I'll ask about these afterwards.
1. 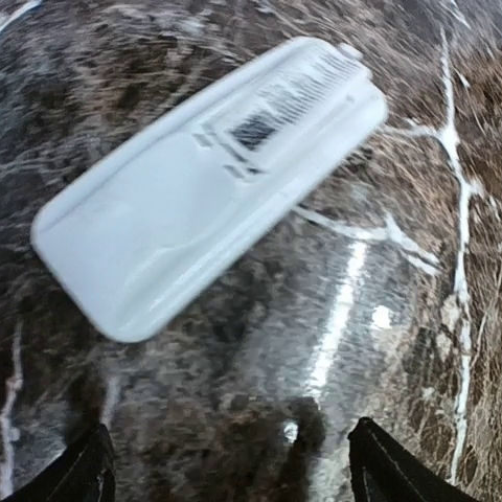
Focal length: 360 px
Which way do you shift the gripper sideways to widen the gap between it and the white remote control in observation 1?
Right.
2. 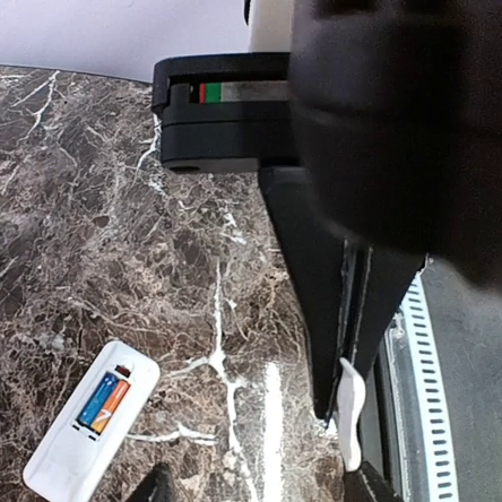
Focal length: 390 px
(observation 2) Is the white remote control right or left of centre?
Left.
